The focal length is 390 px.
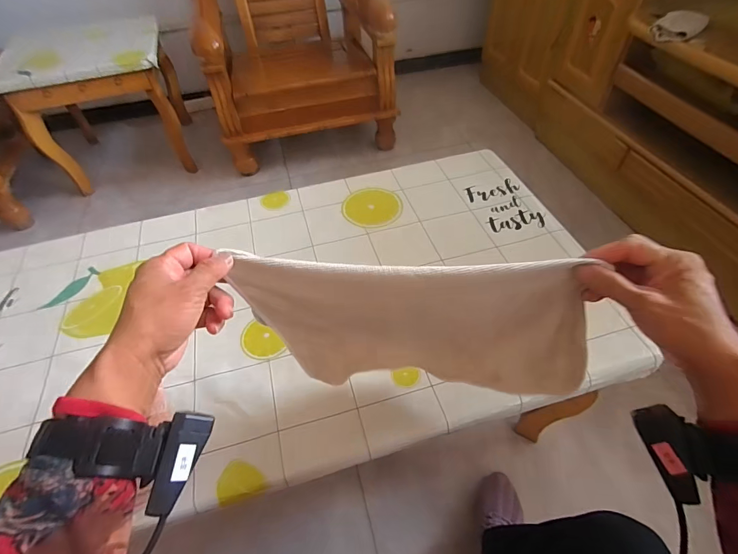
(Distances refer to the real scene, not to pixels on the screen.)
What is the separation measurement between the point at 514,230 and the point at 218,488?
58.5 cm

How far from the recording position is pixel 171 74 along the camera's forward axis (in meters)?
1.888

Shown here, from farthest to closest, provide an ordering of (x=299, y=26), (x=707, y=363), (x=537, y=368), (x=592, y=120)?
(x=299, y=26) → (x=592, y=120) → (x=537, y=368) → (x=707, y=363)

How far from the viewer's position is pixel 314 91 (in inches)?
61.90

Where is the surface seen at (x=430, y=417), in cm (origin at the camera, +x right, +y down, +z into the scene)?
(7.5, 17.3, 47.7)

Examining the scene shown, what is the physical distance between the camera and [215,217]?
0.745m

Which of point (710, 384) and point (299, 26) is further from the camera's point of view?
point (299, 26)

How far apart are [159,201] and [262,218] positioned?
122.7cm

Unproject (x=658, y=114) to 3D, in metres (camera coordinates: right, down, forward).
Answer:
(0.940, -0.528, 1.260)

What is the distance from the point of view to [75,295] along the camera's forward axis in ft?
2.082

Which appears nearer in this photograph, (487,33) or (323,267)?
(323,267)

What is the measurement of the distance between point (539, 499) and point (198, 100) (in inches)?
90.95

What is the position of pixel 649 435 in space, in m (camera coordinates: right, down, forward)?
(0.229, 0.129, 0.317)

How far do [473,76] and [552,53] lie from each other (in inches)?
24.49

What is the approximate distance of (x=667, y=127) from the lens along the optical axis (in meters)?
1.251

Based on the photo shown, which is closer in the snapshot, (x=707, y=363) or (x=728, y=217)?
(x=707, y=363)

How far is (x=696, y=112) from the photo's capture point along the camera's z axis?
3.837ft

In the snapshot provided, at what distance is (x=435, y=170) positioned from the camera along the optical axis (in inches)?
31.97

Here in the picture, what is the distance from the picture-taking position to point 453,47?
229.9cm

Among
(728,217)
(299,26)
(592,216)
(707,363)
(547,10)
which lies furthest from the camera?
(299,26)

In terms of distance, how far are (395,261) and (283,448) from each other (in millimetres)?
331

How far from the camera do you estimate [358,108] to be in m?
1.638

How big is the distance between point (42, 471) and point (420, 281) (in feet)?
0.942
